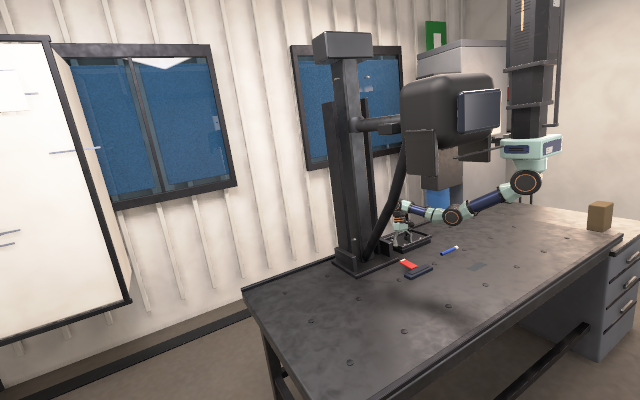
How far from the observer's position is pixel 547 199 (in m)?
3.961

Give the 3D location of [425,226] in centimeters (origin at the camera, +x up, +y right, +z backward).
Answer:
(-21.2, 84.4, -240.7)

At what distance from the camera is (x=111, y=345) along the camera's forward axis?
276.0 centimetres

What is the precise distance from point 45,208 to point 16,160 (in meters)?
0.313

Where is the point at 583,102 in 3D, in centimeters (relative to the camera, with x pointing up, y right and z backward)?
(110.8, 299.4, -341.7)

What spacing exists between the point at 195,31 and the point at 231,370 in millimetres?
2855

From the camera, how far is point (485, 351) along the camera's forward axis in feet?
7.159

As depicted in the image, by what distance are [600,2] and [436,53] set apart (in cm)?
164.1

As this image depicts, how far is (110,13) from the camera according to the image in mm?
2355

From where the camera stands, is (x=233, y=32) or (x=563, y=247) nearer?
(x=563, y=247)

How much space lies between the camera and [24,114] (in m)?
1.762

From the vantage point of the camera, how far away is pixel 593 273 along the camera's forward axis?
1868 millimetres

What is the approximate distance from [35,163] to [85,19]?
1292 mm

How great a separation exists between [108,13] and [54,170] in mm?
1359

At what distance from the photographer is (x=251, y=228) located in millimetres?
3247

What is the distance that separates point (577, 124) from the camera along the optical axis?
11.512 ft

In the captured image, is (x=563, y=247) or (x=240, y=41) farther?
(x=240, y=41)

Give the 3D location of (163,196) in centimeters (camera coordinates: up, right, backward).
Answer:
(3.1, -139.3, -267.7)

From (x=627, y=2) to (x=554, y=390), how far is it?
3.660 meters

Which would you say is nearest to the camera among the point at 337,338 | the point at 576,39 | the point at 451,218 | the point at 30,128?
the point at 337,338

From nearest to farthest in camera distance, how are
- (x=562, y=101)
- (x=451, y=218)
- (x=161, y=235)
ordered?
(x=451, y=218), (x=161, y=235), (x=562, y=101)

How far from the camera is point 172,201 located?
2.828 metres

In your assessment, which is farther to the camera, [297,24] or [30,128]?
[297,24]
